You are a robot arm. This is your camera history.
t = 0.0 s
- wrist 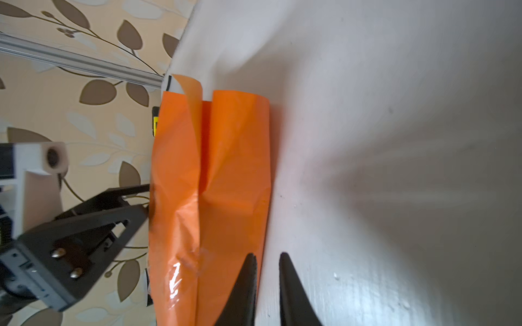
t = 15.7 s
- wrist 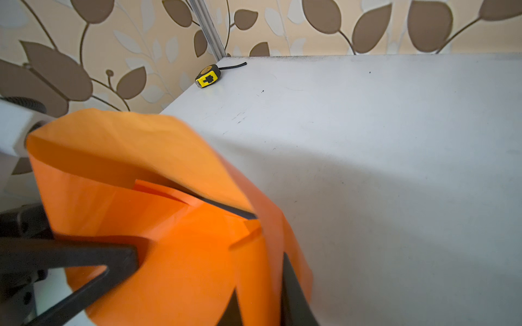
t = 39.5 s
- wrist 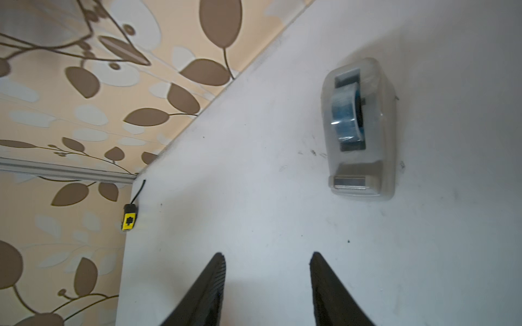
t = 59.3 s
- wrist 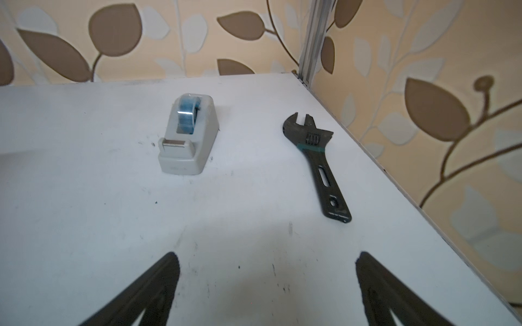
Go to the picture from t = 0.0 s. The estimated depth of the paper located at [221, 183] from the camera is 0.13 m.
